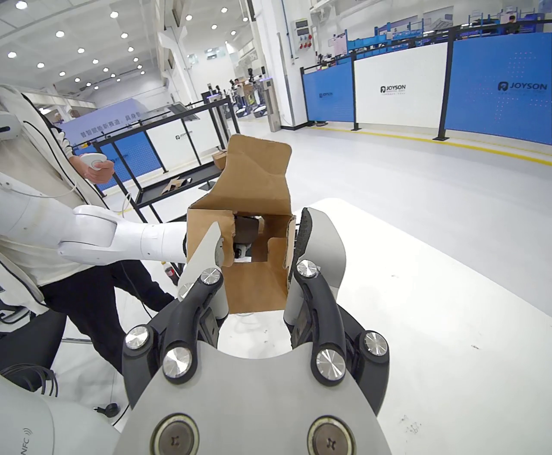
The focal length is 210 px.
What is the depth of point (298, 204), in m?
2.056
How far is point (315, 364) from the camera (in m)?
0.058
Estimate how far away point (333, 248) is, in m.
0.104
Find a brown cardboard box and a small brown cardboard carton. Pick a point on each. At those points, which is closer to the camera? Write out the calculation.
Brown cardboard box: at (219, 158), depth ≈ 142.3 cm
Small brown cardboard carton: at (252, 187), depth ≈ 15.5 cm
Compare the depths: 15.5 < 142.3
Answer: small brown cardboard carton
